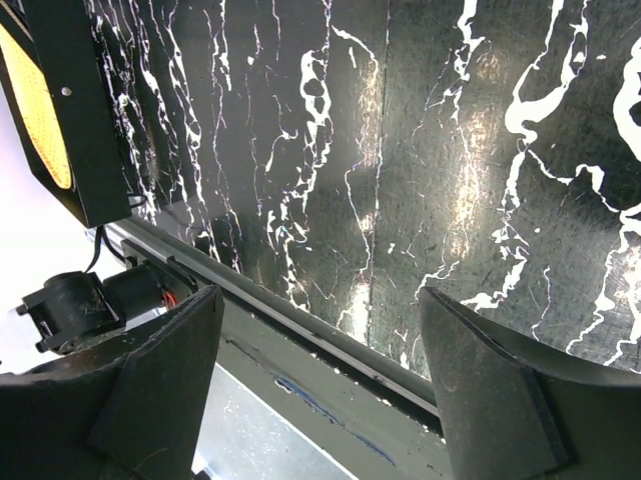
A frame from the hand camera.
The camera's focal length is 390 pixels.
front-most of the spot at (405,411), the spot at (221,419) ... The spot at (405,411)
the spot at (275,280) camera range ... 352 mm
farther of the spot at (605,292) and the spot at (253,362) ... The spot at (253,362)
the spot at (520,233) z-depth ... 190 mm
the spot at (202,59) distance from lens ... 310 mm
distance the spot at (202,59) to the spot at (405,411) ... 316 mm
